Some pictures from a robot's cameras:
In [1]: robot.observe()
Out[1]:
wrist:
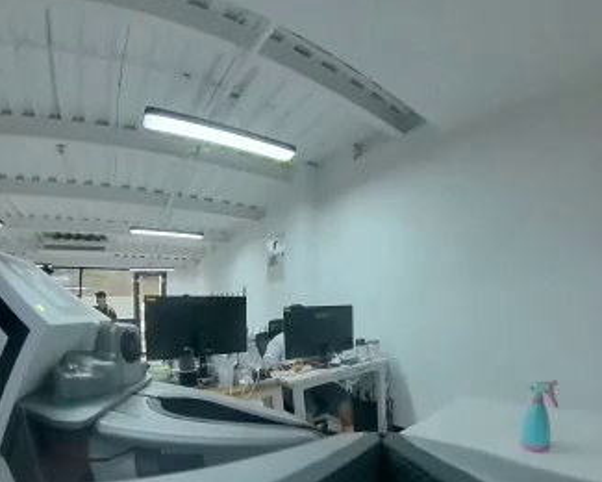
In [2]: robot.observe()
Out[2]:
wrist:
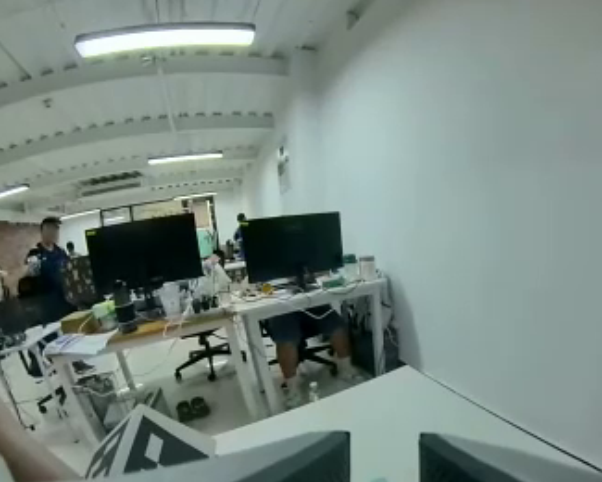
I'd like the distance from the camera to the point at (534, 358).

Approximately 0.82 m

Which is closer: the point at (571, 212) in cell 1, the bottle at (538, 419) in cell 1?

The bottle at (538, 419) in cell 1

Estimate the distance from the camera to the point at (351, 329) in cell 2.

Approximately 1.96 m

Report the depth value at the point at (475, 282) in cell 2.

Approximately 1.12 m

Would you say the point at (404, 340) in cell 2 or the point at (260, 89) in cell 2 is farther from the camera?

The point at (260, 89) in cell 2

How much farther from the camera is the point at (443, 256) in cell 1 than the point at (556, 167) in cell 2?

1.10 m

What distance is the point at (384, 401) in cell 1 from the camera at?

Approximately 1.88 m

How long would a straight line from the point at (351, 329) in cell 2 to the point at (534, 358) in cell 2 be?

Approximately 1.30 m

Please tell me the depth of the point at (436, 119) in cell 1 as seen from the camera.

Approximately 1.87 m

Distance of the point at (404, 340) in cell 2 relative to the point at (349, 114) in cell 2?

Approximately 1.73 m

